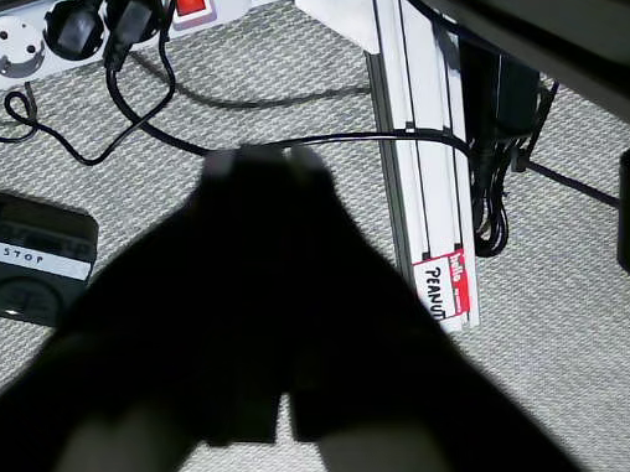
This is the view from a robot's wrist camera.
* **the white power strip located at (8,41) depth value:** 420 millimeters
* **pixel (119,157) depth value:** 561 millimeters
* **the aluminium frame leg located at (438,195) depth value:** 590 millimeters
